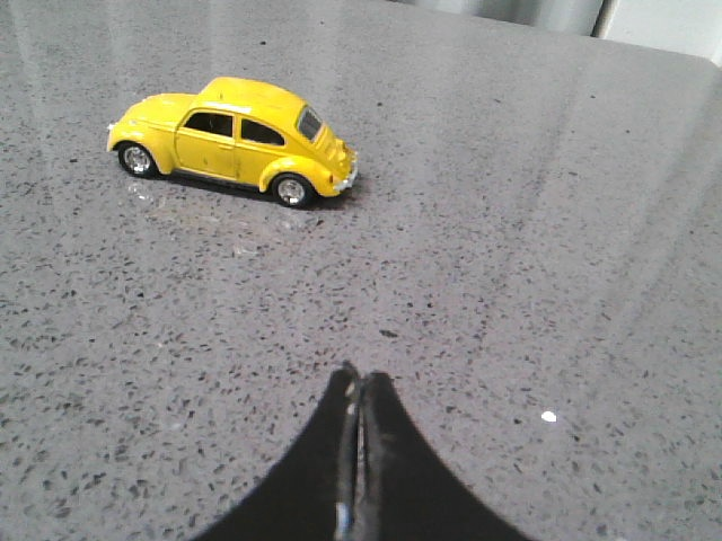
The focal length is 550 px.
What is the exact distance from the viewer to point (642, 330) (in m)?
0.211

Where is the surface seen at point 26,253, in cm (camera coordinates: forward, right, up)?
(19.9, -12.1, 0.2)

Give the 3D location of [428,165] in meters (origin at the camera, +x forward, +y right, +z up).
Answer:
(0.297, 0.034, 0.050)

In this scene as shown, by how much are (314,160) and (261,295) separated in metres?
0.069

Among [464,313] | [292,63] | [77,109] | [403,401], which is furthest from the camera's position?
[292,63]

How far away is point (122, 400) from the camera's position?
0.156 m

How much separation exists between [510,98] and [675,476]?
296 millimetres

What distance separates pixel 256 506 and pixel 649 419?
5.97 inches

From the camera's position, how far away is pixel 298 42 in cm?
43.0

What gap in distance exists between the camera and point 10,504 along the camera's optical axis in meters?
0.130

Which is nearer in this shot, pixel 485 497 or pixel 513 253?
pixel 485 497

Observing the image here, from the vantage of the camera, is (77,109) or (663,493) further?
(77,109)

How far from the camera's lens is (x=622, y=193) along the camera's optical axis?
0.992 ft

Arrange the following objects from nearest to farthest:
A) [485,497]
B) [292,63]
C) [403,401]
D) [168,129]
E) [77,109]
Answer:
[485,497], [403,401], [168,129], [77,109], [292,63]

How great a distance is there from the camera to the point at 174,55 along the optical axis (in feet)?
1.219

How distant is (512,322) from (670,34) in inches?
20.06

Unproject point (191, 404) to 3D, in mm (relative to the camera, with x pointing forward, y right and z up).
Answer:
(158, -49, -41)

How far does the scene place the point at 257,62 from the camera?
384 millimetres

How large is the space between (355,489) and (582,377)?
122 millimetres

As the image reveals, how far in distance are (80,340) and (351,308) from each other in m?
0.087

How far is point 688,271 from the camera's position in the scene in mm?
249

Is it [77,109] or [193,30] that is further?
[193,30]

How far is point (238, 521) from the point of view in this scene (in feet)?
0.211
